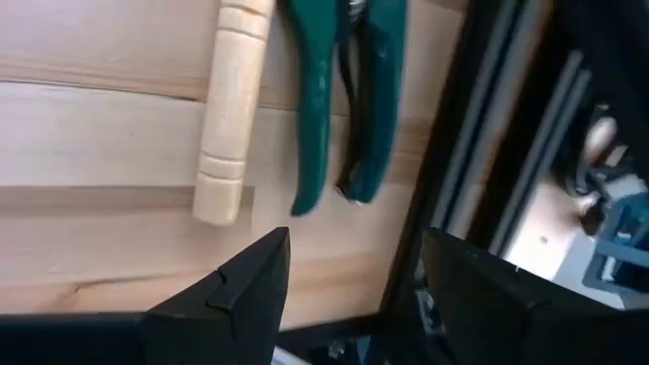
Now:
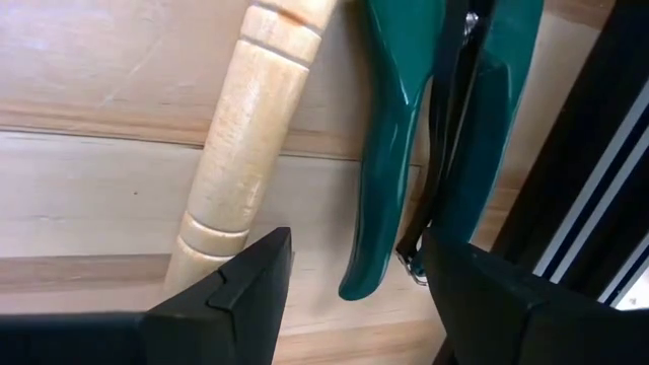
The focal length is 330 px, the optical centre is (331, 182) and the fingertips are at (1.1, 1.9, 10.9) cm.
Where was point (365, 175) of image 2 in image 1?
[301, 123]
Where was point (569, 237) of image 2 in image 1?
[458, 181]
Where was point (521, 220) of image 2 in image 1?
[430, 166]
